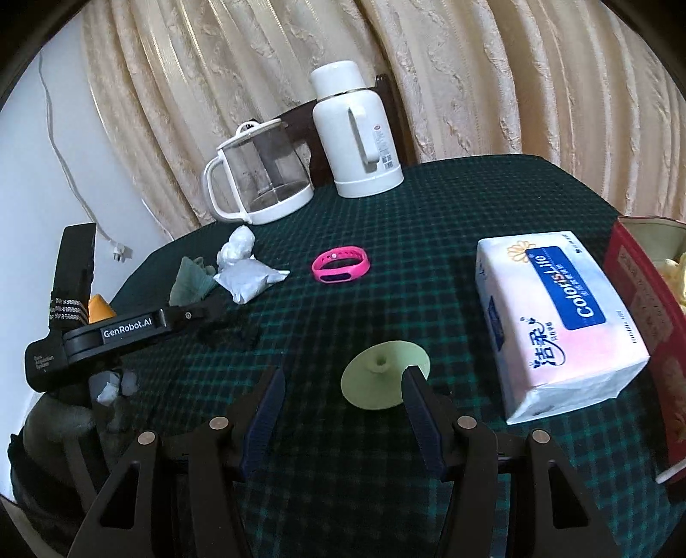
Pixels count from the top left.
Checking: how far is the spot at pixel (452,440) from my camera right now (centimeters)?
7.0
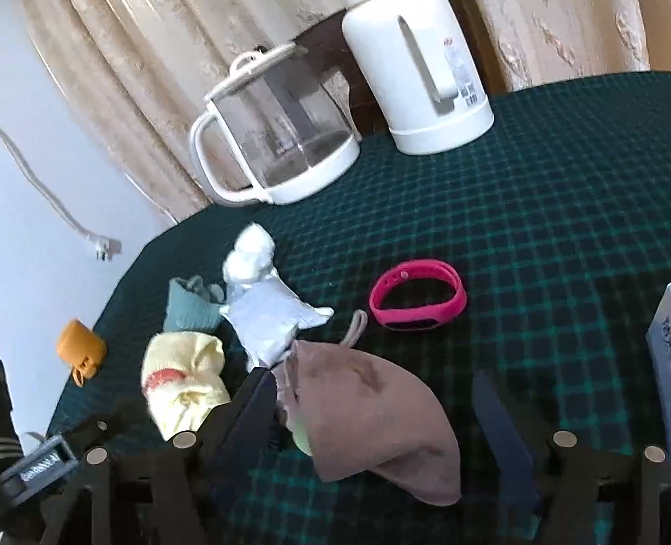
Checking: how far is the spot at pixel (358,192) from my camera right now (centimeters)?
35.5
